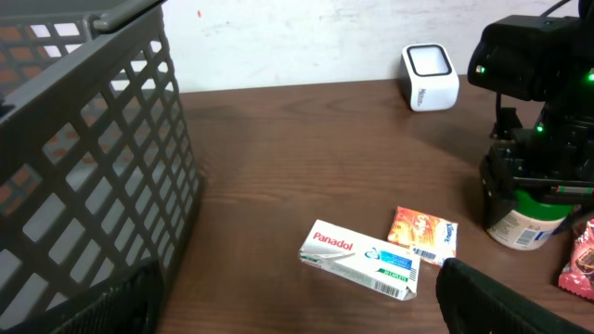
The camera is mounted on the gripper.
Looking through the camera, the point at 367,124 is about 21.7 inches away.
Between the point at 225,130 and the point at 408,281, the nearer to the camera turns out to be the point at 408,281.
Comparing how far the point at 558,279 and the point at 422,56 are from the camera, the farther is the point at 422,56.
